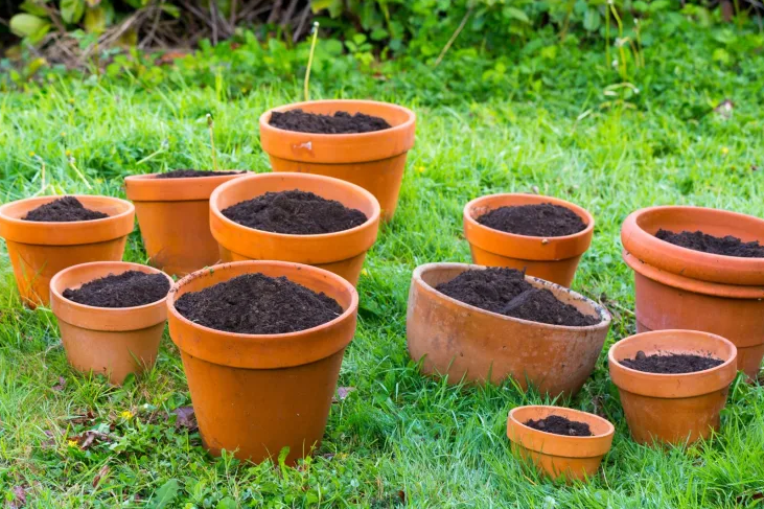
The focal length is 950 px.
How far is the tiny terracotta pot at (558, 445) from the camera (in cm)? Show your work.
Endpoints: (506, 425), (611, 446)
Real size ≈ 25.2 cm
Size in pixels = sqrt((611 - 506)^2 + (446 - 425)^2) = 107 px
Depth = focal length * real size / size in pixels = 950 * 25.2 / 107 = 223.7 cm
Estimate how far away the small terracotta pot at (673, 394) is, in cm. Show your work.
Endpoints: (609, 371), (737, 371)
Real size ≈ 32.2 cm
Size in pixels = 737 - 609 = 128 px
Depth = focal length * real size / size in pixels = 950 * 32.2 / 128 = 239.0 cm
